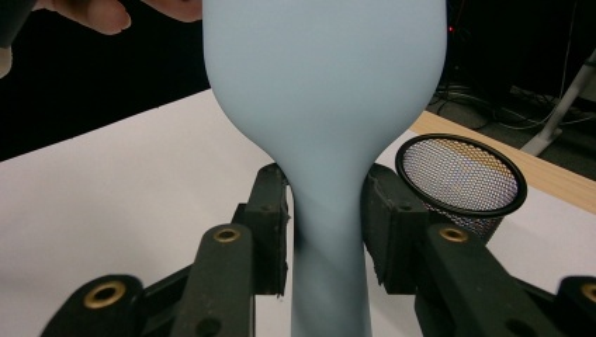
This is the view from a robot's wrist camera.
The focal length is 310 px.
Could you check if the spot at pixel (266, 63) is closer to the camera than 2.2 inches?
no
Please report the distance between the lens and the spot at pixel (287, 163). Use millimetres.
about 90 millimetres
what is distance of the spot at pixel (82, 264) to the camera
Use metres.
about 0.280 metres
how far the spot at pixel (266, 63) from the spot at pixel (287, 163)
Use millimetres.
about 29 millimetres
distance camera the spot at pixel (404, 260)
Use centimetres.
about 7.4 centimetres
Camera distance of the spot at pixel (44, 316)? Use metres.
about 0.245 metres
